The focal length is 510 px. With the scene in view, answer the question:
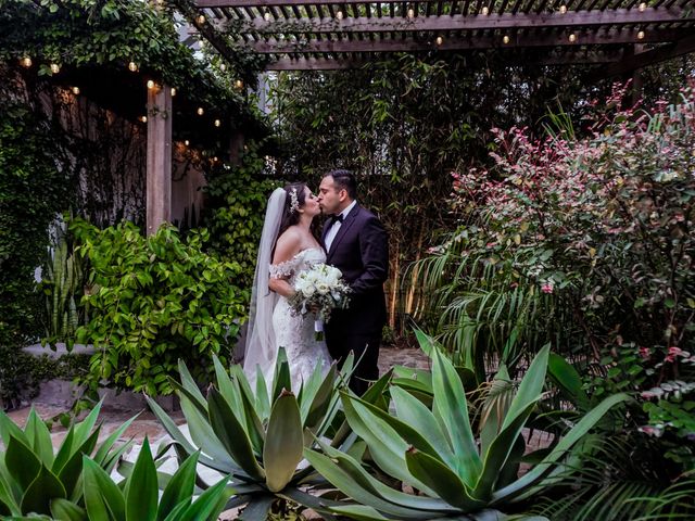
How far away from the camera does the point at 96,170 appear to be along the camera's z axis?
4844mm

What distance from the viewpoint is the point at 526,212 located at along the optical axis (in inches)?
64.6

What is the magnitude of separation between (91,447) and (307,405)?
2.10ft

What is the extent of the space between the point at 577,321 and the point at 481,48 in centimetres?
387

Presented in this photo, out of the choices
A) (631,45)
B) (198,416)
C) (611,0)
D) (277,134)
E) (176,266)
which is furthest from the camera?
(277,134)

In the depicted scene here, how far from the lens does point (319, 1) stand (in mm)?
4004

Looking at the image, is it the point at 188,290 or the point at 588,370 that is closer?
the point at 588,370

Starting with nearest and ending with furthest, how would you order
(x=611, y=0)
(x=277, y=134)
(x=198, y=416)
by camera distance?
(x=198, y=416) → (x=611, y=0) → (x=277, y=134)

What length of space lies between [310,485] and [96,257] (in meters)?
2.47

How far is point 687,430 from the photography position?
1.18m

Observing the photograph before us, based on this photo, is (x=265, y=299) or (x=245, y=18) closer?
(x=265, y=299)

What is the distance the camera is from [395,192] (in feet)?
19.0

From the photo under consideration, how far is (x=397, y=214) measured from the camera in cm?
579

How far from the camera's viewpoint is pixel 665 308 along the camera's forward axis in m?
1.52

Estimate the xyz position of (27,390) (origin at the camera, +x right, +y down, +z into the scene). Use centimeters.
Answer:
(-234, 95, 374)

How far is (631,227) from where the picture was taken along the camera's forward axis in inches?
53.8

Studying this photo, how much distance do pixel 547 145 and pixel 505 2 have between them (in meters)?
2.66

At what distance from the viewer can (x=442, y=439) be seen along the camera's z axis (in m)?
1.45

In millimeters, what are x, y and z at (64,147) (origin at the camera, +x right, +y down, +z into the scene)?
(-2433, -976, 4387)

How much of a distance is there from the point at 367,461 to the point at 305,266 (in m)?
1.72

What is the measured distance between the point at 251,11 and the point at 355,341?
3253mm

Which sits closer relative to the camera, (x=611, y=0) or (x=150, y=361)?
(x=150, y=361)

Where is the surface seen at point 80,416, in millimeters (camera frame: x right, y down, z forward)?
(-1861, 1088, 3561)
